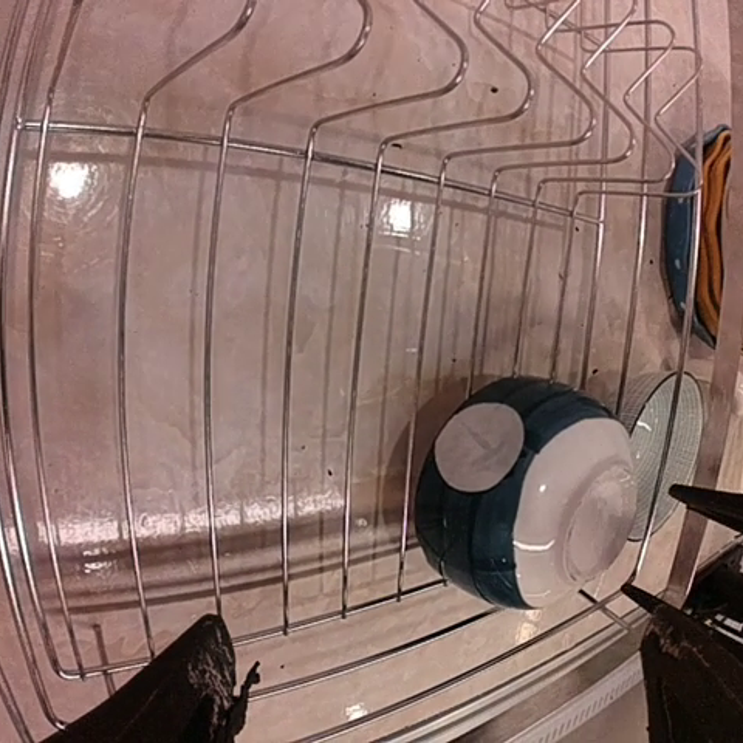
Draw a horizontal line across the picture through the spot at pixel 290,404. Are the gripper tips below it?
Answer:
Yes.
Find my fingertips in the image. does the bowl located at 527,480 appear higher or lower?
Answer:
Higher.
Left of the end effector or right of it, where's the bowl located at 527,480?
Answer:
Right.
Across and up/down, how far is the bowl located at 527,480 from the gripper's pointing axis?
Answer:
0.037 m right, 0.043 m down.
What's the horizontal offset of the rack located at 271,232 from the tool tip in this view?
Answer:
0.063 m left.
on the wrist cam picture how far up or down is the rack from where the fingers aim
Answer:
0.046 m up.
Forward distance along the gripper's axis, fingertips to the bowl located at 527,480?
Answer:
0.107 m.
